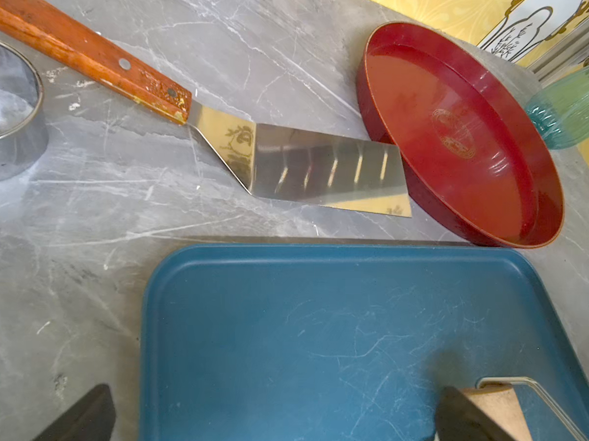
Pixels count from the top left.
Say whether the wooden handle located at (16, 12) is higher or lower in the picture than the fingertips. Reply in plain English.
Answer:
The wooden handle located at (16, 12) is higher in the picture.
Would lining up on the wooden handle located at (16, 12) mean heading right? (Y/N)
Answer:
N.
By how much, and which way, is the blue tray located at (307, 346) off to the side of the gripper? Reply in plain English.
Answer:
To line the gripper up with the blue tray located at (307, 346), it needs to move 2.5 cm to the right.
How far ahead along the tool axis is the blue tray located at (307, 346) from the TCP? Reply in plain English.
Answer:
The blue tray located at (307, 346) lies ahead of the gripper tips, along the gripper axis, by 9.4 cm.
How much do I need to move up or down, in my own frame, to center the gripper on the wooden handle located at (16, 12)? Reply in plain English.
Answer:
In the end effector frame, the vertical misalignment between the approach axis and the wooden handle located at (16, 12) is 10.0 cm up.
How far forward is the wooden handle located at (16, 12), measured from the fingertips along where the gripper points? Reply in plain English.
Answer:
In the gripper's forward direction, the gap from the tips to the wooden handle located at (16, 12) measures 13.2 cm.
